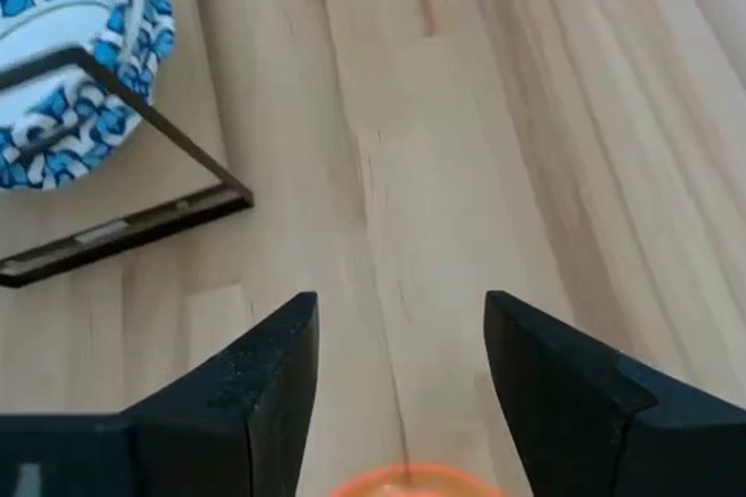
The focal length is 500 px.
Is the patterned plate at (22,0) left or right of the gripper, and by how much in centimetres? Left by 25.3 centimeters.
Determine the vertical component, in the gripper camera image, of the patterned plate's offset from the gripper's pointing line. (in centimetres) Up by 8.3 centimeters.
find the forward offset of the patterned plate from the fingertips along the gripper's pointing direction
(in centimetres) 28.9 centimeters.
